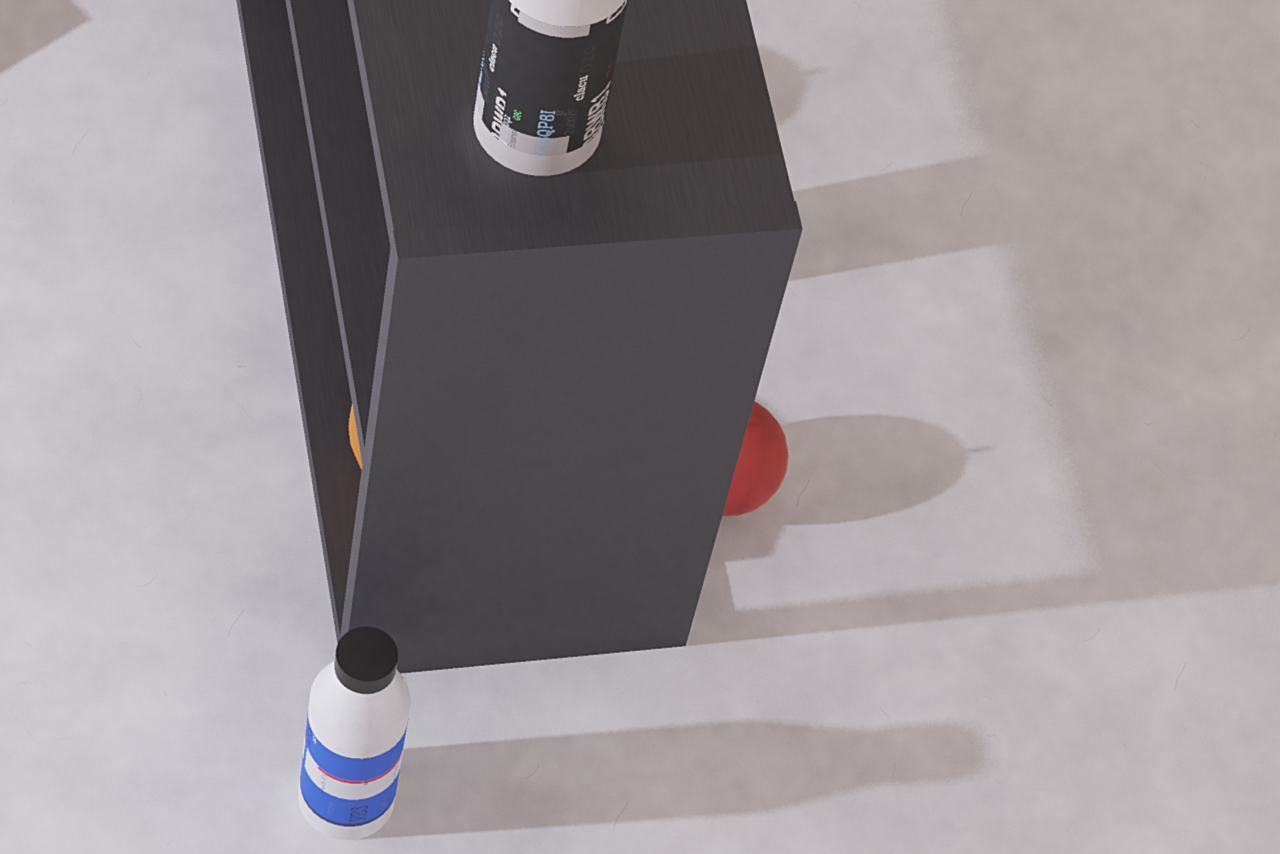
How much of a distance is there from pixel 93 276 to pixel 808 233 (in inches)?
15.86

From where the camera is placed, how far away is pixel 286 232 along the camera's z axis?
2185 mm

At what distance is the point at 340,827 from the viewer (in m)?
1.997

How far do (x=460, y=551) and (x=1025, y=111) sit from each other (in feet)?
1.740

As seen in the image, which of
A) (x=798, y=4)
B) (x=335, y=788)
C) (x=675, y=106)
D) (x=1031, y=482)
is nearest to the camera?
(x=675, y=106)

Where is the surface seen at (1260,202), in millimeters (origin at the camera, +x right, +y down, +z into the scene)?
(360, -130, 2302)

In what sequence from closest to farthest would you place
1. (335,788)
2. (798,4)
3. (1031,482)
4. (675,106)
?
1. (675,106)
2. (335,788)
3. (1031,482)
4. (798,4)

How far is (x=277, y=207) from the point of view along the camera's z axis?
2193mm

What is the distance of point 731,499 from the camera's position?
210.3cm

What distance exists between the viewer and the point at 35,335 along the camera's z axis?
2.147 metres

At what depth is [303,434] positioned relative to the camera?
2.135 m

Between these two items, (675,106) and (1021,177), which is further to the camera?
(1021,177)

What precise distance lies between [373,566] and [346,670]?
8.8 centimetres

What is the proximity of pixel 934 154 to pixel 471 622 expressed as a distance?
44.6 cm

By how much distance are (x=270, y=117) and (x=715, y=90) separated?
481 millimetres

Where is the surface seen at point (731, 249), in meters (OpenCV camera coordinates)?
(0.041, -0.079, 1.778)

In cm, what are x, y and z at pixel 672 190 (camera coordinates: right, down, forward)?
(1.5, -10.6, 177.6)

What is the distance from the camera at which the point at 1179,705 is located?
6.935ft

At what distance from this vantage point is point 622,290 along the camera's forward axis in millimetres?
1790

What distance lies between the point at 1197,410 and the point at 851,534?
0.221 meters

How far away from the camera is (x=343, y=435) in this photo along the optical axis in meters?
2.119

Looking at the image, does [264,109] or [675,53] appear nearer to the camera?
[675,53]
